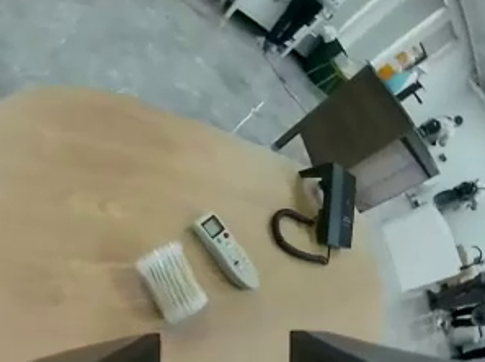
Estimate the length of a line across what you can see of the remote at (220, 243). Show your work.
Real span ≈ 12.7 cm
Opposite edges: (199, 216), (255, 289)
Span in the image = sqrt((255 - 199)^2 + (289 - 216)^2) = 92 px
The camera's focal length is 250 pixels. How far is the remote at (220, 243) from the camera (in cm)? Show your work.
Distance from the camera = focal length * real span / span in the image = 250 * 12.7 / 92 = 34.5 cm
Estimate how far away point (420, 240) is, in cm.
203.4
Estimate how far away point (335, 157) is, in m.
1.208
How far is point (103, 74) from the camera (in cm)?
96.0
